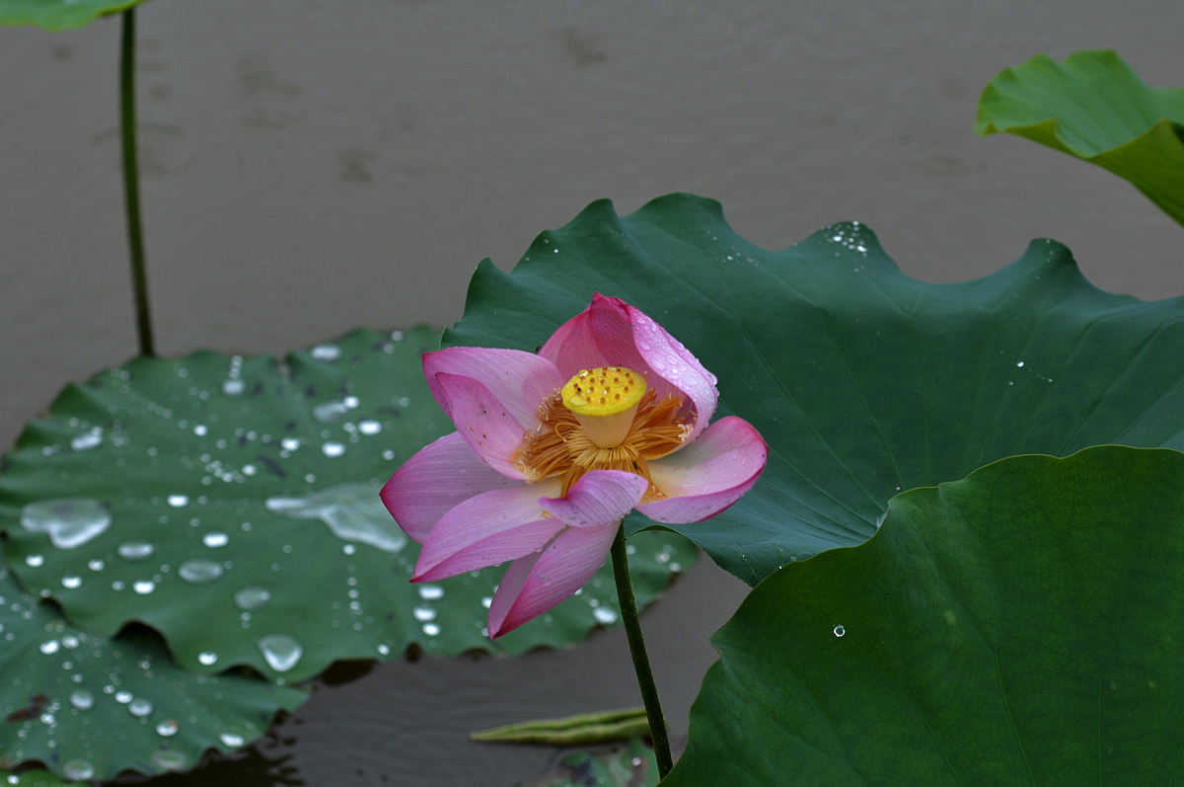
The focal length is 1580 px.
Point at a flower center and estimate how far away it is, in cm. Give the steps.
Pixel: (604, 428)
Opposite edges: (516, 451), (689, 409)
Apparent size = sqrt((689 - 516)^2 + (451 - 409)^2) = 178 px
True size ≈ 6.8 cm
Depth = focal length * true size / apparent size = 1580 * 6.8 / 178 = 60.4 cm
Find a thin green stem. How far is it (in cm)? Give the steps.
Pixel: (640, 655)
Opposite edges: (617, 528), (664, 777)
Apparent size = sqrt((664 - 617)^2 + (777 - 528)^2) = 253 px
True size ≈ 9.9 cm
Depth = focal length * true size / apparent size = 1580 * 9.9 / 253 = 61.8 cm
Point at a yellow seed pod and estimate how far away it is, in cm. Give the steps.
Pixel: (604, 391)
Opposite edges: (562, 396), (646, 385)
Apparent size = sqrt((646 - 562)^2 + (396 - 385)^2) = 85 px
True size ≈ 3.1 cm
Depth = focal length * true size / apparent size = 1580 * 3.1 / 85 = 57.6 cm
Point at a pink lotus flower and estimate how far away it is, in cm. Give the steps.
Pixel: (567, 455)
Opposite edges: (404, 530), (712, 388)
Apparent size = sqrt((712 - 404)^2 + (530 - 388)^2) = 339 px
True size ≈ 12.7 cm
Depth = focal length * true size / apparent size = 1580 * 12.7 / 339 = 59.2 cm
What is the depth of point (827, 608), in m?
0.609
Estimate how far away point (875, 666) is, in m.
0.605
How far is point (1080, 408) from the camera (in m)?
0.789
